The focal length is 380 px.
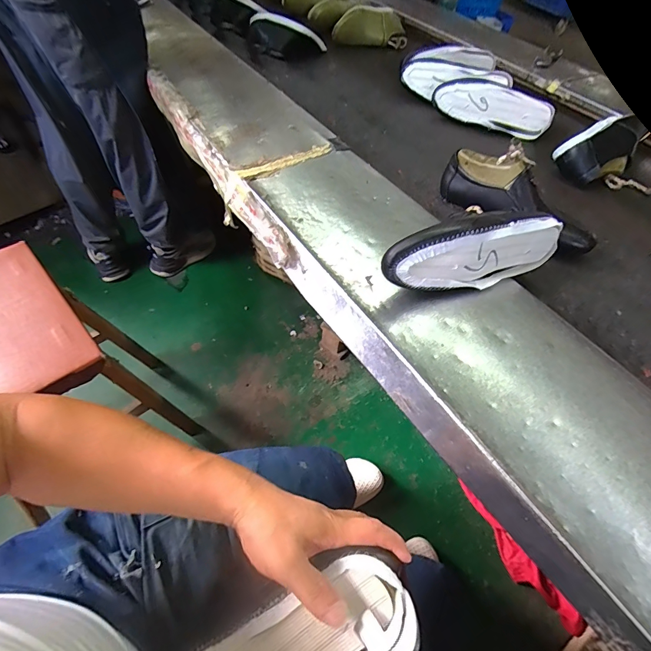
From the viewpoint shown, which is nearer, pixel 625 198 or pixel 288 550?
pixel 288 550

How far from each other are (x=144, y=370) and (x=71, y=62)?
77.4cm

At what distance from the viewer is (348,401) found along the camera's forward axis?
116.2cm

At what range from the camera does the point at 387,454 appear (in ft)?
3.495

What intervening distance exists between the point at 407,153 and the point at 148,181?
740 millimetres

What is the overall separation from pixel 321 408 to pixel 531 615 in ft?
2.275

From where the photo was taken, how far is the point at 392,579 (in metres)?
0.305

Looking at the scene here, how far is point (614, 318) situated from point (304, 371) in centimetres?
83.4

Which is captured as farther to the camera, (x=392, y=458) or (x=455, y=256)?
(x=392, y=458)

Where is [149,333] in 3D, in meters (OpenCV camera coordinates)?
(-0.589, 0.027, 1.260)

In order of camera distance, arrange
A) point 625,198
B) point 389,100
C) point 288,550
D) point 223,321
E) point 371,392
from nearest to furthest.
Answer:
point 288,550 < point 625,198 < point 389,100 < point 371,392 < point 223,321

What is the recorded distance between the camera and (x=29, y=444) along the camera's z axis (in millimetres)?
291

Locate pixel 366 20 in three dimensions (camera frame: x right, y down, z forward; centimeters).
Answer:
(12.9, -94.5, 116.5)

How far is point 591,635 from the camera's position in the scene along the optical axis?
2.539 ft

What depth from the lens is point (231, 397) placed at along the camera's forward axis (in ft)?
3.765

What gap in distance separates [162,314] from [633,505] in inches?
51.22

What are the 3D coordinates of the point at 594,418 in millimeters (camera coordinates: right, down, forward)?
(290, 100, 405)

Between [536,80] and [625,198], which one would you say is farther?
[536,80]

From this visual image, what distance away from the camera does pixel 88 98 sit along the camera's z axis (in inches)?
35.84

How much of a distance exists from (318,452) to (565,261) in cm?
50.5

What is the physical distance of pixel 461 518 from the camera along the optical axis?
0.973 metres

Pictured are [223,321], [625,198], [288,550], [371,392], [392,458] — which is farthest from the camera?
[223,321]

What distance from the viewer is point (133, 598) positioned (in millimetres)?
376
